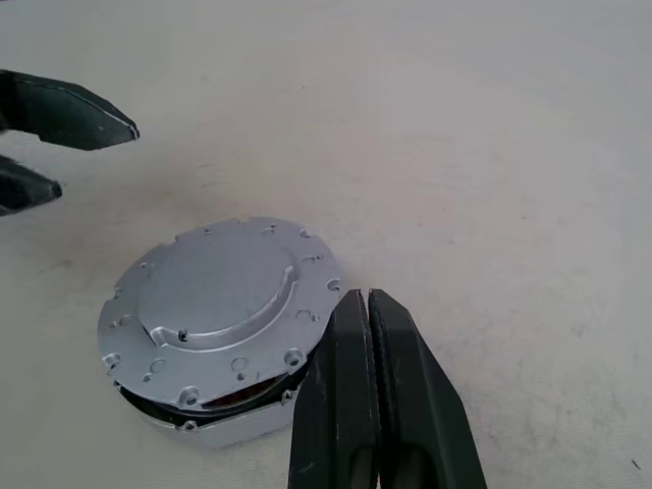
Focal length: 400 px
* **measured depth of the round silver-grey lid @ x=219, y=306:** 12.6 centimeters
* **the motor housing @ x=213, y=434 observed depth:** 12.7 centimeters
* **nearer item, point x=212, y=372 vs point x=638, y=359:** point x=212, y=372
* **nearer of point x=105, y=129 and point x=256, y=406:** point x=256, y=406
